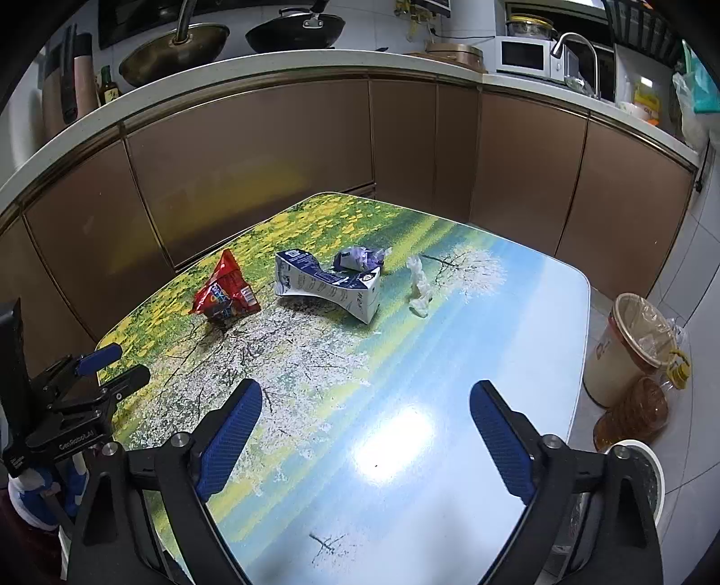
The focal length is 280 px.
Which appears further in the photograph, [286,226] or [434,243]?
[286,226]

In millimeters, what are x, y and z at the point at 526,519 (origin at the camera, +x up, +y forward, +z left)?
(-49, 41, -37)

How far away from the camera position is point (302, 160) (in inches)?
21.93

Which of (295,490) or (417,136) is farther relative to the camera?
(417,136)

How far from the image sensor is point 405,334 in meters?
0.29

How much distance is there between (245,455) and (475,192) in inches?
49.80

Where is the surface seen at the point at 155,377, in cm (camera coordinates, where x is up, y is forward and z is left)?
(-8.6, 25.7, 25.5)

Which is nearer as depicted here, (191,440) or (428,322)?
(191,440)

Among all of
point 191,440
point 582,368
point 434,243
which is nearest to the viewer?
point 191,440

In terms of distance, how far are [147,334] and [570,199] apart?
1.26 metres

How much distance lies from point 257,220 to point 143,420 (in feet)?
1.55

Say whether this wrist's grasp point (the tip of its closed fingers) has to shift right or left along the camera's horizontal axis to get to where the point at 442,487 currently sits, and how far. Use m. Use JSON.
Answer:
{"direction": "right", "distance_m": 0.058}

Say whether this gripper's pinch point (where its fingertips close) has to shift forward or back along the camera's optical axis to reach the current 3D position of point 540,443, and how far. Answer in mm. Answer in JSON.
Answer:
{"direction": "back", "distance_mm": 64}

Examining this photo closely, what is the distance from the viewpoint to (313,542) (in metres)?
0.15

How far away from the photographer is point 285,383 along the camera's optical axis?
0.25 metres

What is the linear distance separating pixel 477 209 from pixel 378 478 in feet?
4.04

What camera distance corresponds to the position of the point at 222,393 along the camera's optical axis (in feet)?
0.81

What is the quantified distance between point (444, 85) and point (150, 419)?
1.09 m

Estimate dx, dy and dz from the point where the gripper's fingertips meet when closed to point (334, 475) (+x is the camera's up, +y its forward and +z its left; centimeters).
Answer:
(-9.6, 5.9, 2.6)

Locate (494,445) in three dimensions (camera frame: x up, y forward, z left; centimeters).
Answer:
(-5.0, 8.3, -4.6)

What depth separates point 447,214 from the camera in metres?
1.08

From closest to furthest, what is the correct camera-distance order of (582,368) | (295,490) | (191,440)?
(191,440) < (295,490) < (582,368)

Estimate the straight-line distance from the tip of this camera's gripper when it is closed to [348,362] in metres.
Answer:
0.14

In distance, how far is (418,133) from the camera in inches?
28.94

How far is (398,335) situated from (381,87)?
0.66m

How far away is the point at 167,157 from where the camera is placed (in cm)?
35.5

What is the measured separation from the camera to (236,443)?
8.2 centimetres
